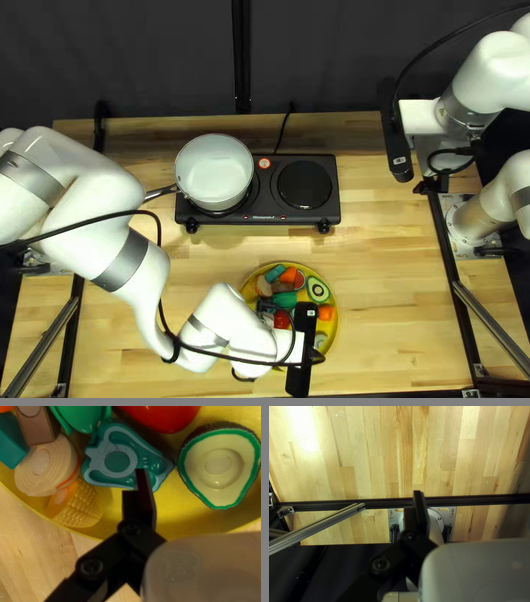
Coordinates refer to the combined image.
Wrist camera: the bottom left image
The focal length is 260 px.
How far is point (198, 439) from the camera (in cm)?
15.3
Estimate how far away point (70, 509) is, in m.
0.181
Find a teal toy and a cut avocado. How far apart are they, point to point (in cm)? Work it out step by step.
Teal toy: pixel (117, 461), depth ≈ 17.0 cm
Cut avocado: pixel (218, 465), depth ≈ 16.1 cm
Gap in the image plane ≈ 6.3 cm
Depth gap = 17.0 − 16.1 = 0.9 cm
Distance = √(gap in the image plane² + depth gap²) = √(6.3² + 0.9²) = 6.4 cm
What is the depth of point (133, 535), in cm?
10.0
